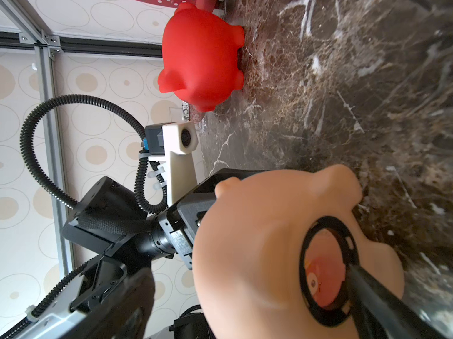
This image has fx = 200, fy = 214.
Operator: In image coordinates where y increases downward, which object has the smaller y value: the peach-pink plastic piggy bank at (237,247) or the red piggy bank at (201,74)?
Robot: the red piggy bank
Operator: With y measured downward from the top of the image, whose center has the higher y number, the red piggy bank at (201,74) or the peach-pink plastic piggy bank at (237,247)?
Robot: the peach-pink plastic piggy bank
